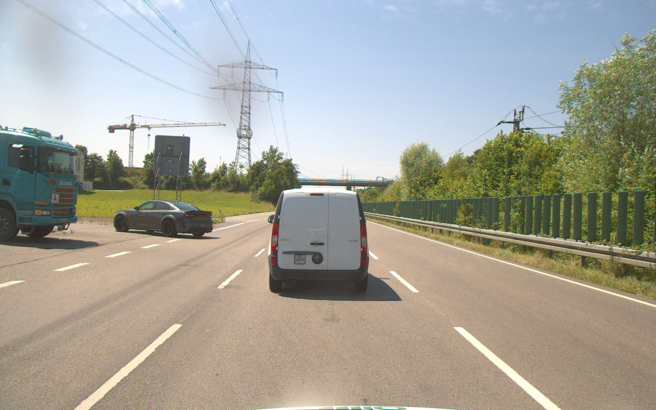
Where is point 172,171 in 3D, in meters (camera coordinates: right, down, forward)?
(-10.72, -1.90, 36.75)

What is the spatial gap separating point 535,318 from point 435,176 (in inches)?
1689

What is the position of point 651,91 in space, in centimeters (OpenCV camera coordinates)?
(998, -332, 1732)

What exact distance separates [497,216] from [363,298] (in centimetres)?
1355

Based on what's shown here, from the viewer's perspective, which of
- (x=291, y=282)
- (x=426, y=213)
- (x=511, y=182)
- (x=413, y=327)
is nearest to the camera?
(x=413, y=327)

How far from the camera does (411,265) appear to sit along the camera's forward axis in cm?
1407

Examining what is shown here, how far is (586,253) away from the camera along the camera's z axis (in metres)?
13.6

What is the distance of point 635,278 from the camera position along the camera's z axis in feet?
36.5

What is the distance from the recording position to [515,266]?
14.5m

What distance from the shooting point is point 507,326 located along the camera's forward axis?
7.07m

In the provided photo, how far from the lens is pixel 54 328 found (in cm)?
663

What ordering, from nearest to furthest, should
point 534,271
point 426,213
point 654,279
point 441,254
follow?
point 654,279 → point 534,271 → point 441,254 → point 426,213

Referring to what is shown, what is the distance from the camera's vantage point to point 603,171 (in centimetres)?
1727

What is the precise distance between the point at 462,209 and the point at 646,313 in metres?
17.9

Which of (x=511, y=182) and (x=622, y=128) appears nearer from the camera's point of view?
(x=622, y=128)

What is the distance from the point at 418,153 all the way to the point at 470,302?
1756 inches

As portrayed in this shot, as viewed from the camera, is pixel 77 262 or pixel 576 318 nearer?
pixel 576 318

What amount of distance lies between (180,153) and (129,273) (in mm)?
26197

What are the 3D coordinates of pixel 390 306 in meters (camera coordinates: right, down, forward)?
(0.87, 1.54, 8.43)

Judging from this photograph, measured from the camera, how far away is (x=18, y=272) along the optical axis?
1161cm

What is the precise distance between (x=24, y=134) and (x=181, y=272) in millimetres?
9107

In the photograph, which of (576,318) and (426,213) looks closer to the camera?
(576,318)

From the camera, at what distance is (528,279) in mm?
11745
